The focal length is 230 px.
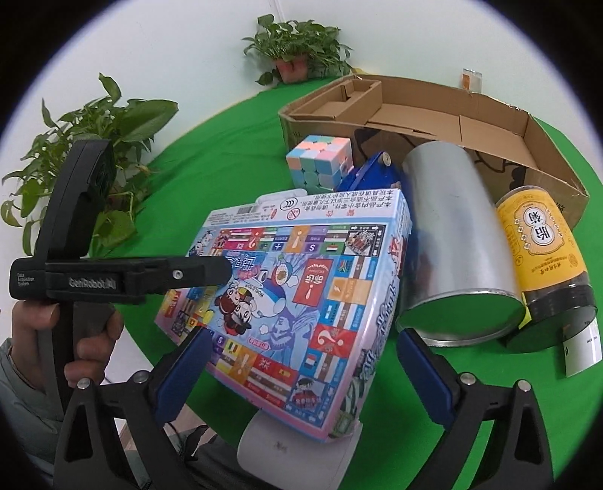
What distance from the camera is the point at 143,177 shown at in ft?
1.33

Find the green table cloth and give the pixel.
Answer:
(226, 150)

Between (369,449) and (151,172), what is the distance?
694 mm

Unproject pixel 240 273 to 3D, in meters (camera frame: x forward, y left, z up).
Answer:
(0.143, 0.040, -0.009)

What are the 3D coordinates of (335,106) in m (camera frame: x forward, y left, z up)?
(0.334, -0.057, 0.265)

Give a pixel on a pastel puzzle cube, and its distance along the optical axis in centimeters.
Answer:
(320, 158), 22.3 centimeters

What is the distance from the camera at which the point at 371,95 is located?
0.34 m

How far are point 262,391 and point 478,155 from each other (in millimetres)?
268

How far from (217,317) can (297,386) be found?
0.228 feet

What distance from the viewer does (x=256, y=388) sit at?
0.10 m

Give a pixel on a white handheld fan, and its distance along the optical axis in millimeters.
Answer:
[297, 448], 82 millimeters

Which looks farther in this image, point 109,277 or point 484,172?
point 484,172

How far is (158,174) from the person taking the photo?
467 mm

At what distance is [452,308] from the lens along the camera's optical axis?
9.8 cm

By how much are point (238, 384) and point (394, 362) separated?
111mm

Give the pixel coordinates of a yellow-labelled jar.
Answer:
(546, 256)

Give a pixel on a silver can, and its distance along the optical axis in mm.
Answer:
(452, 241), 107 mm

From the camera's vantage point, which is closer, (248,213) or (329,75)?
(248,213)

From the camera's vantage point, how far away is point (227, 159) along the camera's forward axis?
409 mm

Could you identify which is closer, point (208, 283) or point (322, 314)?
point (322, 314)

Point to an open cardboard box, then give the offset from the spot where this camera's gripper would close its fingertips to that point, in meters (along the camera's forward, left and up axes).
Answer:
[433, 109], offset (0.260, -0.305, 0.386)

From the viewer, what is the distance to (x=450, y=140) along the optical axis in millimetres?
300

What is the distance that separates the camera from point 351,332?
0.301 feet
